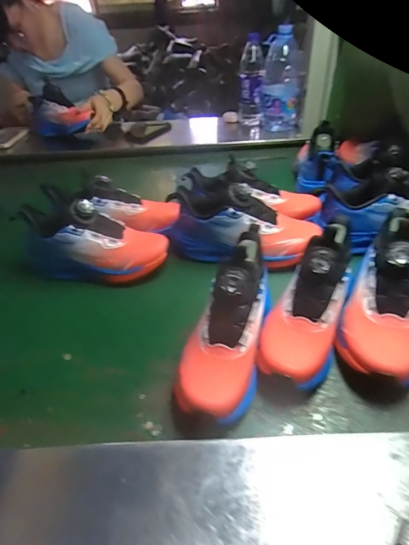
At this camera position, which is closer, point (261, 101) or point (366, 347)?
point (366, 347)

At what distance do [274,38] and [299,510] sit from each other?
103.1 centimetres

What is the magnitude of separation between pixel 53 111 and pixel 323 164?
76.4 centimetres

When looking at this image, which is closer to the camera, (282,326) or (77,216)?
(282,326)

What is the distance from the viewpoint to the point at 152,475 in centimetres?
31.7

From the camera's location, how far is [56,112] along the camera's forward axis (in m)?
0.988

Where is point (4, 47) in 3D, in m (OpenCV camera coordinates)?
(-0.593, -0.668, 1.045)

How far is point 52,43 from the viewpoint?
1.162m

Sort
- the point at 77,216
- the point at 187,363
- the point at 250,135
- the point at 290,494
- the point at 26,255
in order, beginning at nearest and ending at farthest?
the point at 290,494, the point at 187,363, the point at 77,216, the point at 26,255, the point at 250,135

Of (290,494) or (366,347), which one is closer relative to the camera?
(290,494)

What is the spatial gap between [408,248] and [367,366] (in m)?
0.145

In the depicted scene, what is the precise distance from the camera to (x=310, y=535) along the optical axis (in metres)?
0.279

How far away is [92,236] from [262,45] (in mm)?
780

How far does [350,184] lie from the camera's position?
608mm

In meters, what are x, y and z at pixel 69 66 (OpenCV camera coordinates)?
(-0.456, -0.693, 1.188)

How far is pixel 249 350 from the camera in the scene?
15.28 inches

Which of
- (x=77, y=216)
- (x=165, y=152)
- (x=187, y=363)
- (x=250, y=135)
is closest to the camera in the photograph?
(x=187, y=363)

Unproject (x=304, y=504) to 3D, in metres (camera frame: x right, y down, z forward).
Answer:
(0.084, 0.195, 0.296)

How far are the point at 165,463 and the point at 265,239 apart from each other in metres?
0.347

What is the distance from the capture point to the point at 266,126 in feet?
3.523

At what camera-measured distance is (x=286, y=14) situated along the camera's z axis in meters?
1.301

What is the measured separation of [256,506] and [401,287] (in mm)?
279

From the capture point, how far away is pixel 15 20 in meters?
1.052
